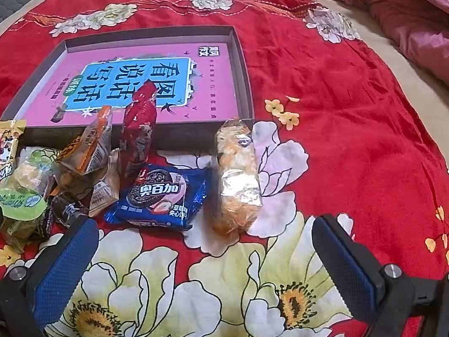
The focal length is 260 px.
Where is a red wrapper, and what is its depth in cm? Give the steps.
Position in the image: (141, 113)
Opposite edges: (122, 127), (152, 132)
Apparent size = √((152 - 122)² + (132 - 127)²) = 30 px
True size ≈ 2.1 cm
Depth = focal length · true size / apparent size = 260 · 2.1 / 30 = 18.2 cm
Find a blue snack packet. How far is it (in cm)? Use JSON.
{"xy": [166, 196], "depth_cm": 19.7}
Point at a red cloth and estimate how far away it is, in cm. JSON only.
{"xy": [376, 166], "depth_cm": 23.5}
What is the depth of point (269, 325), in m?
0.146
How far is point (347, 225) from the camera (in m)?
0.185
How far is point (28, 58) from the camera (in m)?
0.385
